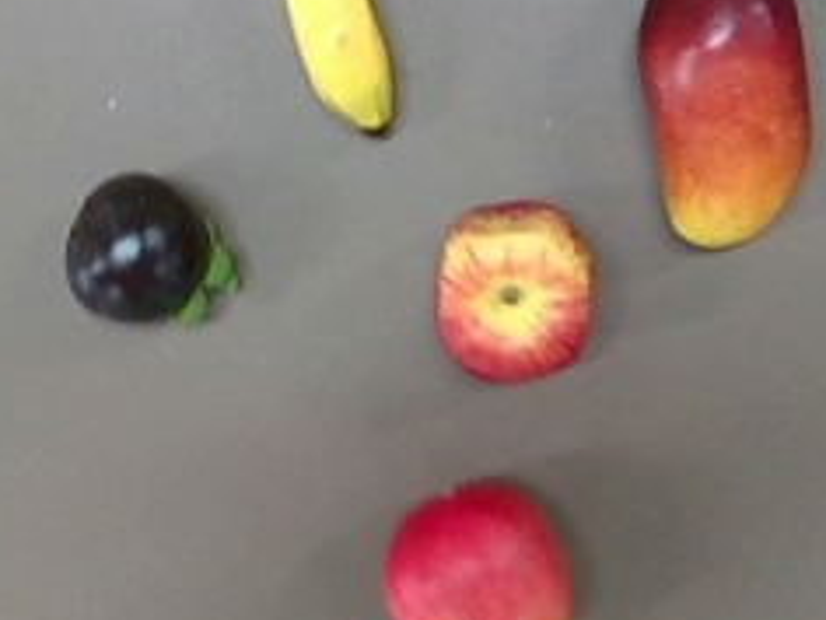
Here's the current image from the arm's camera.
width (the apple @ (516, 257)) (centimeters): 5.9
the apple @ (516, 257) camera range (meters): 0.523
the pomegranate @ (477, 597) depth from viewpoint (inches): 21.1
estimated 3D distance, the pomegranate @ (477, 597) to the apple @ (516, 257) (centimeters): 13.6
